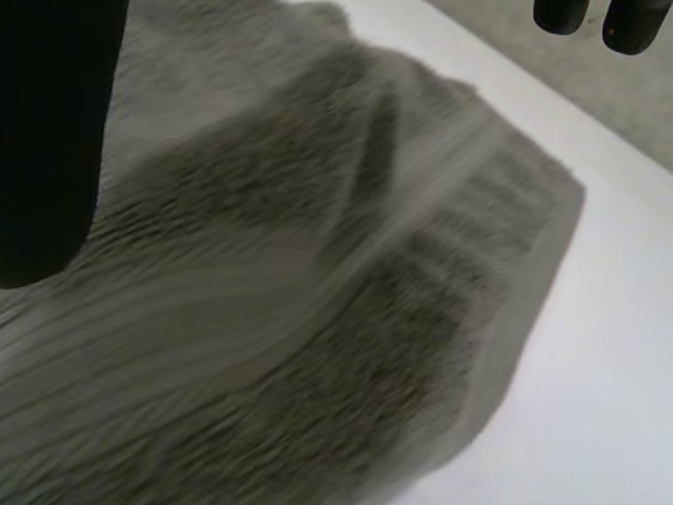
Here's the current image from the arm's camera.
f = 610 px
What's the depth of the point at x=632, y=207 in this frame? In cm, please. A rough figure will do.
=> ~51 centimeters
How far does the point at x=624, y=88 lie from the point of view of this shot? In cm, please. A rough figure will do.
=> ~60 centimeters
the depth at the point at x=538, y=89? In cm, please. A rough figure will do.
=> ~61 centimeters
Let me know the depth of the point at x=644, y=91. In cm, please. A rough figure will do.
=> ~59 centimeters
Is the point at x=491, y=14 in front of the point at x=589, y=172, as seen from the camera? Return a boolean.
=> False
